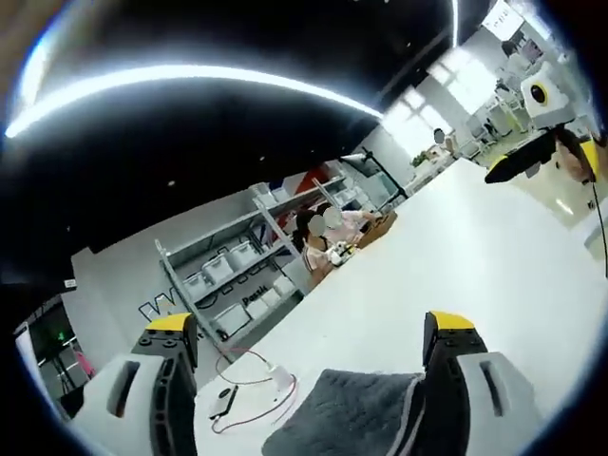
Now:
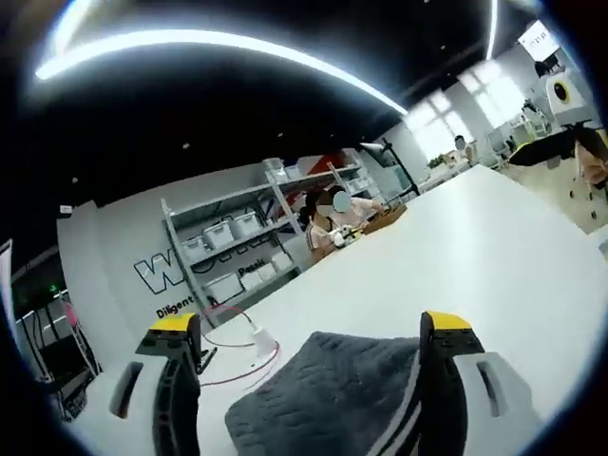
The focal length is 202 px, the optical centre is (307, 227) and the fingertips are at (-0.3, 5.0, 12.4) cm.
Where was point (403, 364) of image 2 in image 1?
[397, 398]
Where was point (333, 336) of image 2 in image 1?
[341, 374]
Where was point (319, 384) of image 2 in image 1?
[334, 417]
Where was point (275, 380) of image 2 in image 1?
[297, 415]
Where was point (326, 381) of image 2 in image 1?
[339, 414]
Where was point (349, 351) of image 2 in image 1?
[355, 388]
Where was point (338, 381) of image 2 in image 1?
[349, 414]
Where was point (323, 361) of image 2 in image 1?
[335, 397]
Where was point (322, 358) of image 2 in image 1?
[334, 395]
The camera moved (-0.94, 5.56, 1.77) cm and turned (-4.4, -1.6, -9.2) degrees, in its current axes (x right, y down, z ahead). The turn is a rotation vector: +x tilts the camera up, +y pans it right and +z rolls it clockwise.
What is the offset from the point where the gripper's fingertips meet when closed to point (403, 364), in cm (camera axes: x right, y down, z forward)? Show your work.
In image 1: (397, 398)
Lens distortion: large, but it has little effect on this depth
Corrected for the turn = (397, 398) rotated by (4.4, 1.6, 9.2) degrees = (372, 386)
Parallax in x = 372 - 403 = -31 px
Pixels from centre = 372 - 307 = 65 px
Depth = (focal length × move right - pixels from centre × move ahead) / parallax = (202 × (-0.94) - 65 × 1.77) / (-31) = (-189.88 - 115.05) / (-31) = -304.93 / (-31) = 9.8 cm
Right of the camera ≈ 6.3 cm
Down from the camera ≈ 9.0 cm
From the fingertips = (right, down, depth) - fingertips = (6.3, 9.0, 9.8) - (-0.3, 5.0, 12.4) = (6.6, 4.0, -2.6) cm
Would closing now pinch that exact spot? no
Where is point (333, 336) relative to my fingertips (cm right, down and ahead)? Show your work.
In image 1: (341, 374)
Lens distortion: too large to triangulate
Estimated depth ≈ 20.4 cm
Right of the camera ≈ 3.0 cm
Down from the camera ≈ 12.4 cm
From the fingertips = (right, down, depth) - fingertips = (3.0, 12.4, 20.4) - (-0.3, 5.0, 12.4) = (3.3, 7.4, 8.0) cm
Would closing now pinch that exact spot? no
